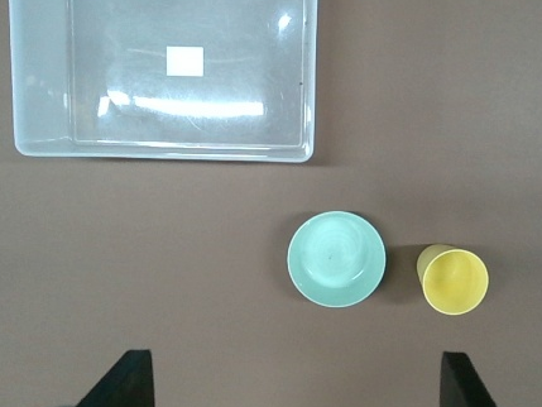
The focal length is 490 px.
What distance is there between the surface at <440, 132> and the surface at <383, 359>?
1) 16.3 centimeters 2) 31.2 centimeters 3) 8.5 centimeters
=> 2
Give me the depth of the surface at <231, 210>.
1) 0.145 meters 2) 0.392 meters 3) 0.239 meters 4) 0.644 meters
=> 4
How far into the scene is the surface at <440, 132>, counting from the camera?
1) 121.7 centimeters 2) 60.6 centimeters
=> 2
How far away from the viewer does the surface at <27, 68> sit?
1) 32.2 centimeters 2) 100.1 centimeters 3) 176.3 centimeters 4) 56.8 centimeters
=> 4
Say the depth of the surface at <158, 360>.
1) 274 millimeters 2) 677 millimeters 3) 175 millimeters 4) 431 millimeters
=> 2
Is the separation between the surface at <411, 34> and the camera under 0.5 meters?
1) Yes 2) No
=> 2
